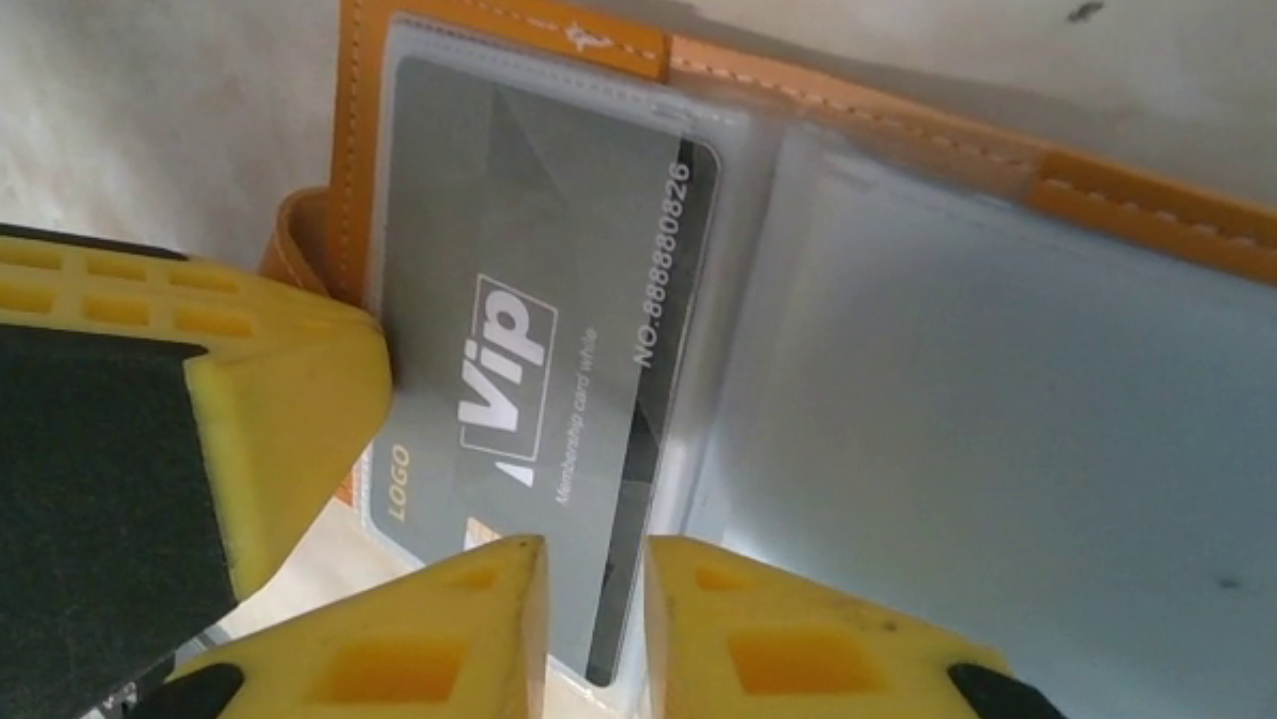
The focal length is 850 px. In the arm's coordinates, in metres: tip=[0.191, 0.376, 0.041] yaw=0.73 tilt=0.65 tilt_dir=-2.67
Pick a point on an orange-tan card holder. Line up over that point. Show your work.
Orange-tan card holder: pixel (368, 78)
Going straight down, the gripper lands at: (690, 492)
Offset right in the image ≈ -0.060 m
Offset up in the image ≈ 0.050 m
Image right, in the arm's axes = (cos(yaw), sin(yaw)) = (cos(0.73), sin(0.73)) = (0.745, 0.667)
Image up, in the arm's axes = (-sin(yaw), cos(yaw)) = (-0.667, 0.745)
Move = offset right × image right + offset up × image up = -0.060 × (0.745, 0.667) + 0.050 × (-0.667, 0.745) = (-0.078, -0.003) m
New position = tip + move = (0.191, 0.376) + (-0.078, -0.003) = (0.113, 0.373) m
Length of the move = √((-0.078)² + (-0.003)²) = 0.078 m
Lined up to begin with (within 0.02 m)? 0.078 ≥ 0.02, so no
